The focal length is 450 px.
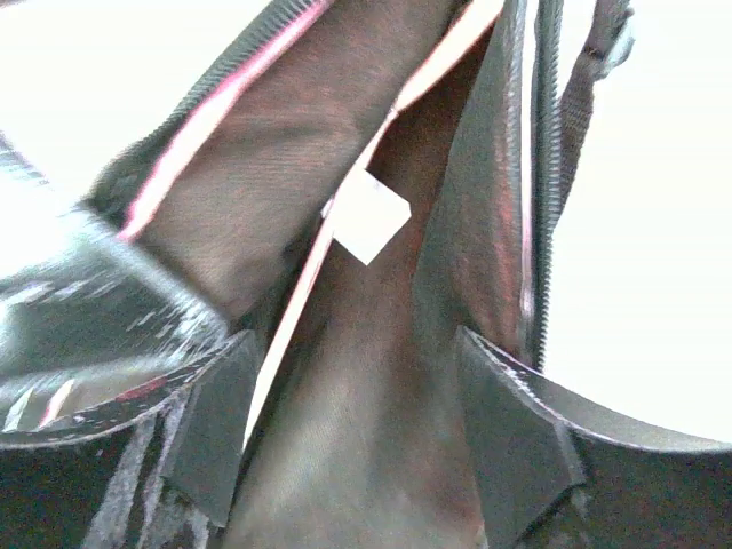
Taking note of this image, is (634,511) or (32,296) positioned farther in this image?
(32,296)

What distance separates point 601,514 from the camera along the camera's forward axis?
62 mm

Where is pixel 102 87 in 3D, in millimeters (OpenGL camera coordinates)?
(-171, 124, -288)

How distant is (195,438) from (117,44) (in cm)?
29.6

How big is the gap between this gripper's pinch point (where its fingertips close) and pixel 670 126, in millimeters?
262

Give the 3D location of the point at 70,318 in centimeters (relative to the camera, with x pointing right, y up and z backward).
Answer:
(-7.2, -1.0, -10.8)

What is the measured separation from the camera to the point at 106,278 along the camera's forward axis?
11.2cm

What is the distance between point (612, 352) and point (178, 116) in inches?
10.43

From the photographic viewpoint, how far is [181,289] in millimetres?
124

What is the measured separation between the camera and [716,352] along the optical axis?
0.268 meters

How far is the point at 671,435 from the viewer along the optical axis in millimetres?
70

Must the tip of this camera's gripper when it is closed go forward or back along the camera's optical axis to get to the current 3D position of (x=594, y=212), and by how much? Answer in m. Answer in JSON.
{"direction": "forward", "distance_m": 0.127}

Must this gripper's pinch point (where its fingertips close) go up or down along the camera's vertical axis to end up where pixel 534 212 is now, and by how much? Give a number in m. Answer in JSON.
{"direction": "up", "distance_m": 0.037}

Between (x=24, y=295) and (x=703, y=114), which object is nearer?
(x=24, y=295)

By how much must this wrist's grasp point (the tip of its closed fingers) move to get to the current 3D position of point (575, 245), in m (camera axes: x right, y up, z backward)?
(0.133, 0.040, -0.126)

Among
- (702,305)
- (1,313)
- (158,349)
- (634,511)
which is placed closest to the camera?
(634,511)

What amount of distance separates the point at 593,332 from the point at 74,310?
0.870 feet

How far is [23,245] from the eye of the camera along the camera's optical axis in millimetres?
103

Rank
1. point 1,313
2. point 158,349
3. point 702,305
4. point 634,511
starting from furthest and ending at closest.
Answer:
point 702,305
point 158,349
point 1,313
point 634,511

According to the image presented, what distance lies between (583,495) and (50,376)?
11.7cm

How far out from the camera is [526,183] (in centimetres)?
11.3

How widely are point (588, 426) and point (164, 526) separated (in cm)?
7.9

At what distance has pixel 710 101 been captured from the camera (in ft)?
0.918

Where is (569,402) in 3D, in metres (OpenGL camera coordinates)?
(0.040, -0.025, -0.088)

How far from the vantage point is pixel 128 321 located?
0.116m

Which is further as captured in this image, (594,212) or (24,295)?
(594,212)

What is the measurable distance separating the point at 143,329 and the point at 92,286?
1.7 centimetres
